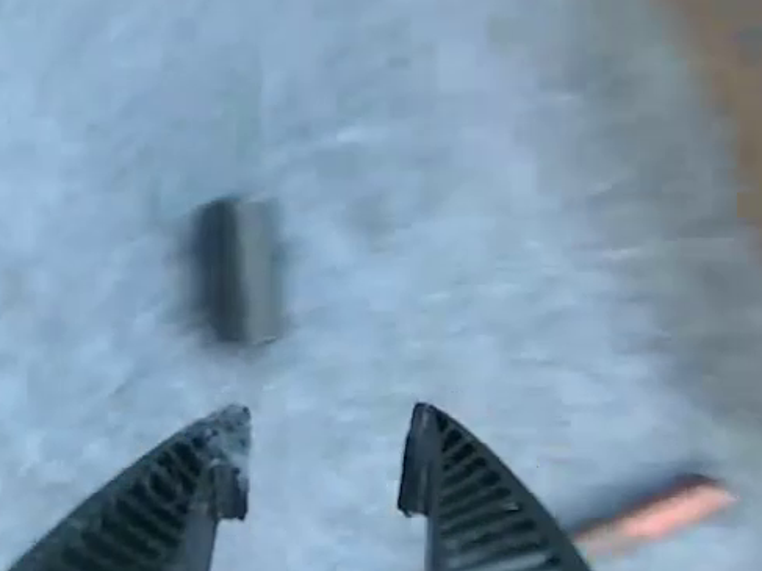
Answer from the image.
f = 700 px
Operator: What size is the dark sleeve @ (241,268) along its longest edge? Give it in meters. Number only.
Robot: 0.035
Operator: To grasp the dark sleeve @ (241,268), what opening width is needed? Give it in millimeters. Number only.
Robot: 22
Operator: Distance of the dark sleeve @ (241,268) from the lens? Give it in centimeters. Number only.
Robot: 16.0
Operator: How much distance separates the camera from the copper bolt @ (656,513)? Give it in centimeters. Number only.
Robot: 17.0
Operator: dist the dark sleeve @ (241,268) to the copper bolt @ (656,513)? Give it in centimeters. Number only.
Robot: 11.5
